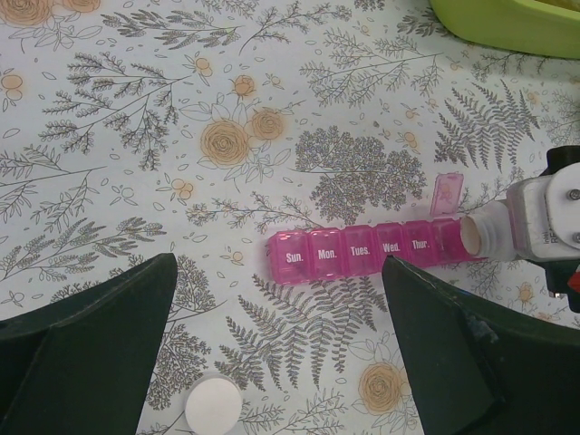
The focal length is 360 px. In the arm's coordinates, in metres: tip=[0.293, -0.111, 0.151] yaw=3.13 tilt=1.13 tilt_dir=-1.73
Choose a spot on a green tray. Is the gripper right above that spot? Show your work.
Green tray: pixel (528, 26)
Spot straight below the gripper: (229, 282)
Gap right in the picture: about 0.268 m
Gap up in the picture: about 0.245 m
Picture right, in the arm's axes = (cos(yaw), sin(yaw)) = (cos(3.13), sin(3.13)) = (-1.000, 0.012)
Picture up, in the arm's axes = (-sin(yaw), cos(yaw)) = (-0.012, -1.000)
Move = gap right * picture right + gap up * picture up = 0.268 * (-1.000, 0.012) + 0.245 * (-0.012, -1.000) = (-0.271, -0.242) m
Goal = tip + move = (0.293, -0.111) + (-0.271, -0.242) = (0.022, -0.353) m
Length of the move = sqrt((-0.271)^2 + (-0.242)^2) = 0.363 m
Lined up (within 0.02 m)? 0.363 >= 0.02, so no
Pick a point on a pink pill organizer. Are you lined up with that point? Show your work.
Pink pill organizer: pixel (353, 251)
Spot straight below the gripper: (229, 282)
Gap right in the picture: about 0.093 m
Gap up in the picture: about 0.025 m
Picture right, in the arm's axes = (cos(yaw), sin(yaw)) = (cos(3.13), sin(3.13)) = (-1.000, 0.012)
Picture up, in the arm's axes = (-sin(yaw), cos(yaw)) = (-0.012, -1.000)
Move = gap right * picture right + gap up * picture up = 0.093 * (-1.000, 0.012) + 0.025 * (-0.012, -1.000) = (-0.093, -0.024) m
Goal = tip + move = (0.293, -0.111) + (-0.093, -0.024) = (0.200, -0.135) m
Length of the move = sqrt((-0.093)^2 + (-0.024)^2) = 0.096 m
Lined up (within 0.02 m)? 0.096 >= 0.02, so no
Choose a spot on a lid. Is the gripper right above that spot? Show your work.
Lid: pixel (448, 183)
Spot straight below the gripper: (229, 282)
Gap right in the picture: about 0.180 m
Gap up in the picture: about 0.086 m
Picture right, in the arm's axes = (cos(yaw), sin(yaw)) = (cos(3.13), sin(3.13)) = (-1.000, 0.012)
Picture up, in the arm's axes = (-sin(yaw), cos(yaw)) = (-0.012, -1.000)
Move = gap right * picture right + gap up * picture up = 0.180 * (-1.000, 0.012) + 0.086 * (-0.012, -1.000) = (-0.181, -0.084) m
Goal = tip + move = (0.293, -0.111) + (-0.181, -0.084) = (0.112, -0.195) m
Length of the move = sqrt((-0.181)^2 + (-0.084)^2) = 0.200 m
Lined up (within 0.02 m)? 0.200 >= 0.02, so no
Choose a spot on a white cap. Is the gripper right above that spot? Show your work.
White cap: pixel (214, 401)
Spot straight below the gripper: (229, 282)
Gap right in the picture: about -0.008 m
Gap up in the picture: about -0.082 m
Picture right, in the arm's axes = (cos(yaw), sin(yaw)) = (cos(3.13), sin(3.13)) = (-1.000, 0.012)
Picture up, in the arm's axes = (-sin(yaw), cos(yaw)) = (-0.012, -1.000)
Move = gap right * picture right + gap up * picture up = -0.008 * (-1.000, 0.012) + (-0.082) * (-0.012, -1.000) = (0.009, 0.082) m
Goal = tip + move = (0.293, -0.111) + (0.009, 0.082) = (0.302, -0.029) m
Length of the move = sqrt(0.009^2 + 0.082^2) = 0.082 m
Lined up (within 0.02 m)? 0.082 >= 0.02, so no
